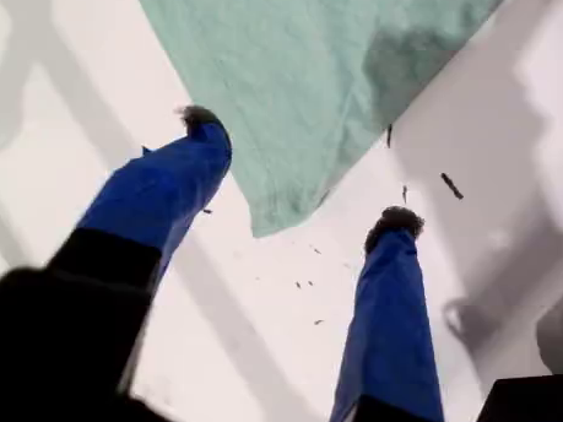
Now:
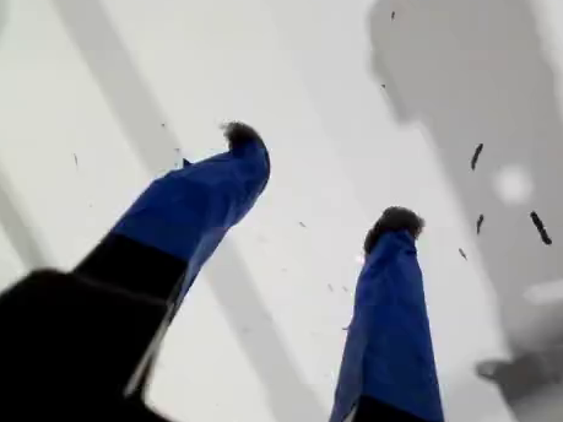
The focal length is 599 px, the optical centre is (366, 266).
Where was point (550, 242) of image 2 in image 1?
[462, 196]
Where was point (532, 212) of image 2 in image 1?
[443, 173]
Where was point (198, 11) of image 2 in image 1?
[162, 62]
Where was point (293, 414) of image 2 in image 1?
out of view
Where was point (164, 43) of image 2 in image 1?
[139, 94]
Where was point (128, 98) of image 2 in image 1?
[113, 147]
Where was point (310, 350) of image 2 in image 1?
[285, 351]
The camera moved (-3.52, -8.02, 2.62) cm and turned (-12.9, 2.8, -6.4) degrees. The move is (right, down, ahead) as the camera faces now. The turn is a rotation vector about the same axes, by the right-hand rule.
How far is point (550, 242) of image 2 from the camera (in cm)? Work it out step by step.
Same point in image 1: (462, 196)
Lens distortion: small
Corrected for the turn = (462, 196) rotated by (12.9, -2.8, 6.4) degrees = (452, 65)
Shift in y = 65 − 242 = -177 px
Pixels from centre = 65 − 266 = -201 px
Depth = (focal length × move down − pixels from centre × move ahead) ÷ shift = (599 × (-8.02) − (-201) × 2.62) ÷ (-177) = (-4803.98 − (-526.62)) ÷ (-177) = -4277.36 ÷ (-177) = 24.2 cm
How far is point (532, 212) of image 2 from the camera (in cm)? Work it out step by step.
Same point in image 1: (443, 173)
Lens distortion: small
Corrected for the turn = (443, 173) rotated by (12.9, -2.8, 6.4) degrees = (435, 37)
Shift in y = 37 − 212 = -175 px
Pixels from centre = 37 − 266 = -229 px
Depth = (focal length × move down − pixels from centre × move ahead) ÷ shift = (599 × (-8.02) − (-229) × 2.62) ÷ (-175) = (-4803.98 − (-599.98)) ÷ (-175) = -4204 ÷ (-175) = 24.0 cm
